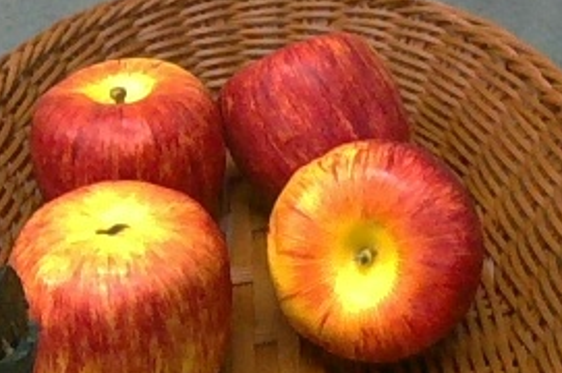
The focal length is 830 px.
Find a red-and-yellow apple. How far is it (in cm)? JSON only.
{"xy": [125, 119], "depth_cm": 28.7}
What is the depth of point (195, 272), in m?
0.233
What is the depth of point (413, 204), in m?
0.247
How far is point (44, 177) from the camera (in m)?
0.292
